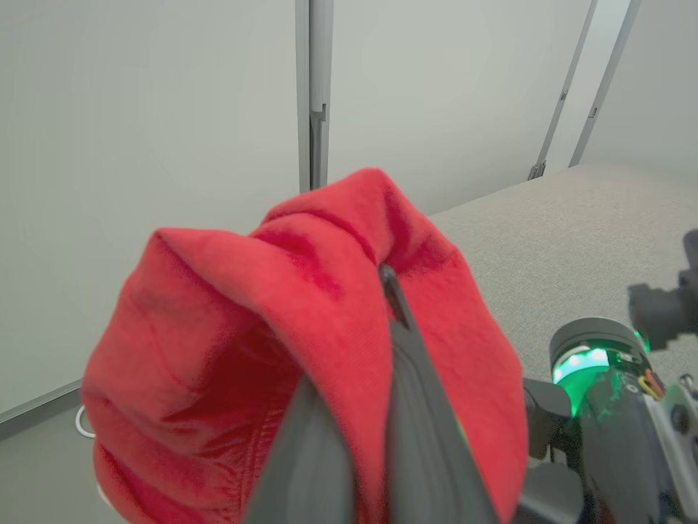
Seen from the camera, the spot at 367,90 lies at a depth of 72.9cm.
The spot at 296,55 appears at a camera distance of 61.4cm.
The range from the camera to the spot at 29,125 is 45.3cm.
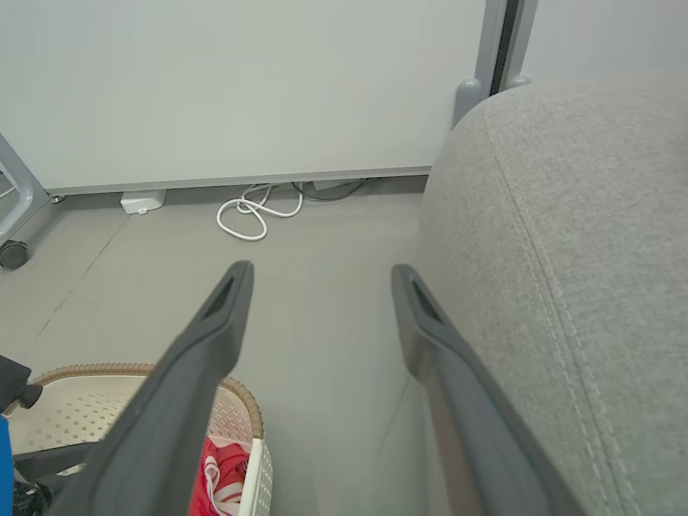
Seen from the camera, the spot at 179,18 lies at a depth of 51.4cm.
The spot at 326,370 appears at a camera distance of 50.4cm.
The range from the camera to the spot at 446,117 is 62.1cm.
